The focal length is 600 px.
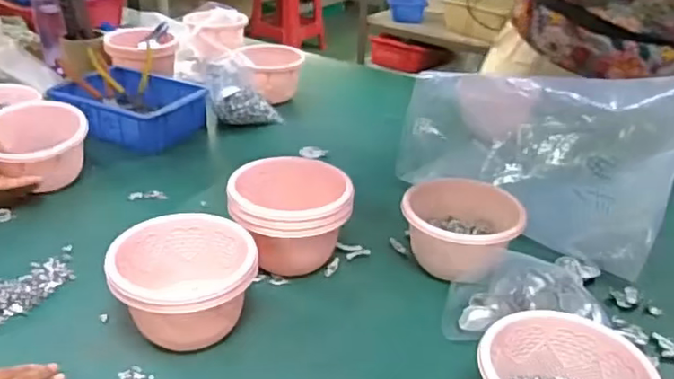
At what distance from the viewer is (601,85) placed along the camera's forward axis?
0.918 metres

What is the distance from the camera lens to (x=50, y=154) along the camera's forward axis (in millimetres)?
876

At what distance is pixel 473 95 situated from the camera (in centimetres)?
91.3

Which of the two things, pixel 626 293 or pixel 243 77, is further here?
pixel 243 77

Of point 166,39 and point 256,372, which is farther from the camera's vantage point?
point 166,39

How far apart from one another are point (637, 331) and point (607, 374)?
14.2 centimetres

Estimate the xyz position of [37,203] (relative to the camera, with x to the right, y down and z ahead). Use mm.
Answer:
(-442, 22, 882)

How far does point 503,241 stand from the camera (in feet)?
2.452

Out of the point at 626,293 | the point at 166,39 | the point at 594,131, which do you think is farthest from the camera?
the point at 166,39

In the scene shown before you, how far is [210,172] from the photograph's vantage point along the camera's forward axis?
105.0 centimetres

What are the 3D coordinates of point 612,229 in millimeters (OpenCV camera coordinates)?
(375, 56, 829)

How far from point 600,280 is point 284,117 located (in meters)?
0.691

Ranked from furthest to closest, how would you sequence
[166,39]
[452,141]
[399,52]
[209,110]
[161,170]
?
[399,52], [166,39], [209,110], [161,170], [452,141]

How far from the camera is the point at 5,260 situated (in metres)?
0.762

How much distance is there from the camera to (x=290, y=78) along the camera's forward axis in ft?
4.084

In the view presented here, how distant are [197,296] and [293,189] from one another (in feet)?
0.638

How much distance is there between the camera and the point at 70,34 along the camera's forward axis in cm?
127.7

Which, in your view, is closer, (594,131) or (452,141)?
(594,131)

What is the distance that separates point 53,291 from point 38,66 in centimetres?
75.0

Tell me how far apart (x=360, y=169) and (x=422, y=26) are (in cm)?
140.9

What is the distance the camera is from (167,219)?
26.46 inches

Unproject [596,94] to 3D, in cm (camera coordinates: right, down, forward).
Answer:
(37.5, -13.4, 90.2)

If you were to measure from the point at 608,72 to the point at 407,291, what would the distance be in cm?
69.0
